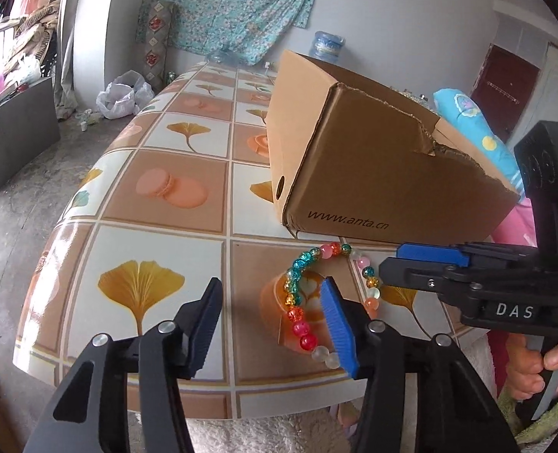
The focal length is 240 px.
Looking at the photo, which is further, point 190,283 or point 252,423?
point 190,283

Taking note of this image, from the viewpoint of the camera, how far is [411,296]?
0.175m

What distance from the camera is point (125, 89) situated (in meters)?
1.041

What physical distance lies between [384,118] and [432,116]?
1.057ft

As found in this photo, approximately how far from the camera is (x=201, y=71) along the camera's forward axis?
1.531 ft

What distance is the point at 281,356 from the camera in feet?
0.388

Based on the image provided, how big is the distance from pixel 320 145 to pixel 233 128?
0.187m

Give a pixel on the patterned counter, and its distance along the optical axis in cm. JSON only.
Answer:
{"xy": [149, 196], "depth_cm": 16.5}

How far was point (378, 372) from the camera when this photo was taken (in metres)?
0.054

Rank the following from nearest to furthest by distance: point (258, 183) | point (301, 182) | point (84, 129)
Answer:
point (301, 182)
point (258, 183)
point (84, 129)

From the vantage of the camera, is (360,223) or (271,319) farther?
(360,223)

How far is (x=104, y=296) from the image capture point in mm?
105

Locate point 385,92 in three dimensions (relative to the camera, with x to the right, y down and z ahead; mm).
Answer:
(181, -226, 323)

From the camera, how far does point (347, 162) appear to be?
0.145 meters

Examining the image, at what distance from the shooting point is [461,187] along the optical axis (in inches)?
6.42

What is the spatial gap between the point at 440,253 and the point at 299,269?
10.3 centimetres

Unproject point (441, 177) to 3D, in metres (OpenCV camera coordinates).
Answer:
(0.131, -0.039, 0.153)

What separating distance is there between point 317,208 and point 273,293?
0.071m
